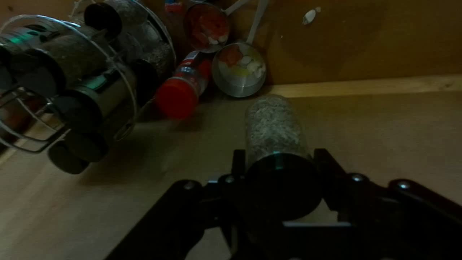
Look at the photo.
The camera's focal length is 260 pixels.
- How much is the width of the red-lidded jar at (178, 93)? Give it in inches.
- about 1.9in
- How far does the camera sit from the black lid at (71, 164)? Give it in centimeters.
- about 32.0cm
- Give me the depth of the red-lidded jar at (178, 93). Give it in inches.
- about 14.0in
